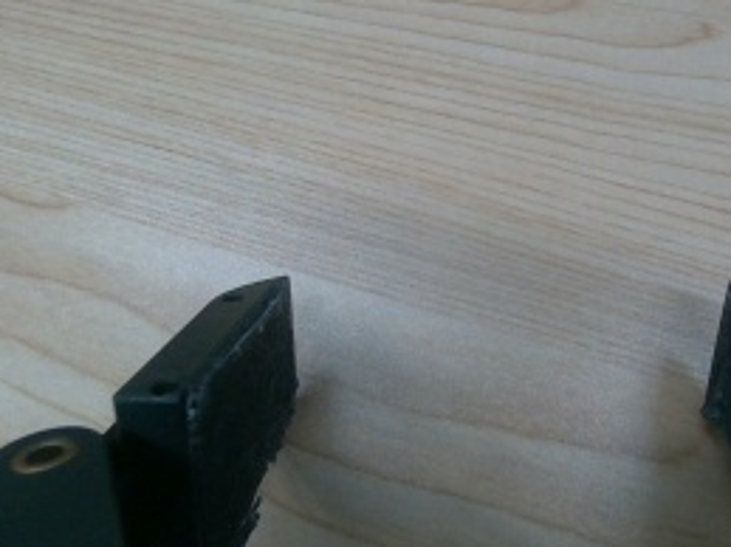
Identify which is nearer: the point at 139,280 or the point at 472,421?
the point at 472,421

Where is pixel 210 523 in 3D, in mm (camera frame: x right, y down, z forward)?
(-16, 27, 67)

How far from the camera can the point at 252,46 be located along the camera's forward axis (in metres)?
0.15

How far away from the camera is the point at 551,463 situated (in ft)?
0.32

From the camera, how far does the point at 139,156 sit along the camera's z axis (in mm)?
140

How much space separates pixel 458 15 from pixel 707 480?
120mm

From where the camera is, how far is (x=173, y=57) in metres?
0.15

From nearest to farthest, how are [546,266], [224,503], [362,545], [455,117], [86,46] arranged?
[224,503] → [362,545] → [546,266] → [455,117] → [86,46]

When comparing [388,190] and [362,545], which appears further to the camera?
[388,190]

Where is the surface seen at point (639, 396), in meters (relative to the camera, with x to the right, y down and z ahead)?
(0.047, 0.021, 0.100)

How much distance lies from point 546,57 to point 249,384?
0.11 m

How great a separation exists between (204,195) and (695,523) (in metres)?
0.11

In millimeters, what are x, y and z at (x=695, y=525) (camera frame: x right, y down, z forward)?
(52, 40, 89)

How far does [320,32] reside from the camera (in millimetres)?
154

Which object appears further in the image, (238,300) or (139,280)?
(139,280)

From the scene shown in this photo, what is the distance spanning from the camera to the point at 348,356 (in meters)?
0.11

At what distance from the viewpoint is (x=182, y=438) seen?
0.210ft

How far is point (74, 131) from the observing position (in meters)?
0.14

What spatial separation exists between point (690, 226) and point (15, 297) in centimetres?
13.2

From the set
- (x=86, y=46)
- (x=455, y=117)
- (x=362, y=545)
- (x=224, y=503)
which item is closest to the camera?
(x=224, y=503)

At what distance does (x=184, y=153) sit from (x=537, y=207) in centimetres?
7.6

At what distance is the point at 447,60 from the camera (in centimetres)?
14.5
